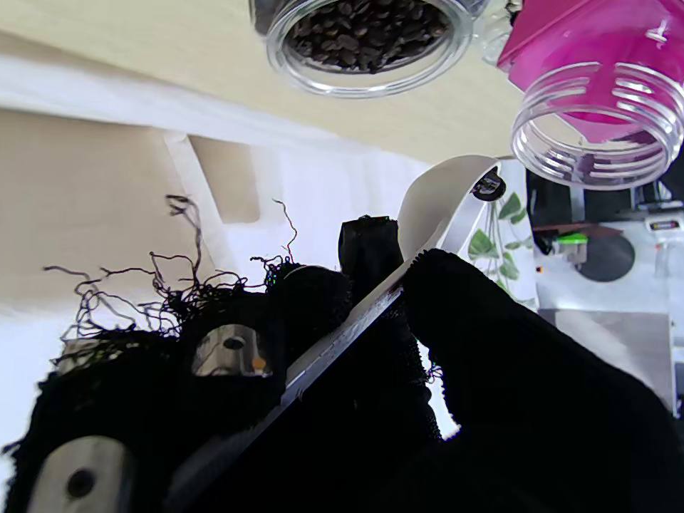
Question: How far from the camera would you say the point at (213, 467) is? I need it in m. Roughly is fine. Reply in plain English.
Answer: The estimated depth of the point at (213, 467) from the camera is 0.06 metres.

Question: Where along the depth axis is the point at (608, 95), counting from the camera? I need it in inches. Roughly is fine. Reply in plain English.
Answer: The point at (608, 95) sits 5 inches from the camera.

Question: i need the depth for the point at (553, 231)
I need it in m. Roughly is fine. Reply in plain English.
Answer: Relative to the camera, the point at (553, 231) sits at a depth of 2.59 metres.

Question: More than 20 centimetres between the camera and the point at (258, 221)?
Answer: Yes

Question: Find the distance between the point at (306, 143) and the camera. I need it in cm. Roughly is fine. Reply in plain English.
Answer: The range from the camera to the point at (306, 143) is 63 centimetres.

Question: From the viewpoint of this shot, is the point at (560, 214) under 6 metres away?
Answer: Yes

